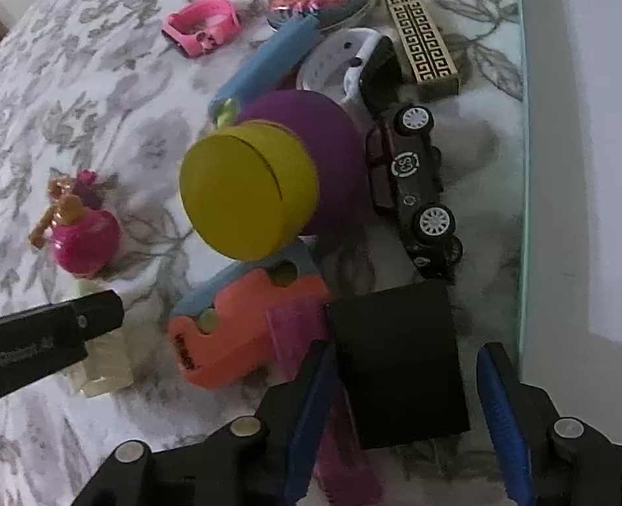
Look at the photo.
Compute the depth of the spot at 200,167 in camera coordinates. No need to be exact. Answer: 0.13 metres
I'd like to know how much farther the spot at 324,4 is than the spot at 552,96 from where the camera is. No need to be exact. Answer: 0.04 metres
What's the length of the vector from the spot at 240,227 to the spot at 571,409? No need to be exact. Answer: 0.13 metres
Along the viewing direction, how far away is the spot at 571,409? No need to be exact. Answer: 0.12 metres
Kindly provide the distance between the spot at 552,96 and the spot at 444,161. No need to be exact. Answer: 0.07 metres
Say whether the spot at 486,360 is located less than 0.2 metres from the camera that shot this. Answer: yep
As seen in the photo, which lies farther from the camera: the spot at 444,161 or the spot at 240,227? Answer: the spot at 444,161
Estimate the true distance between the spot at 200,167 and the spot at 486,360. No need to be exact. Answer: 0.11 metres
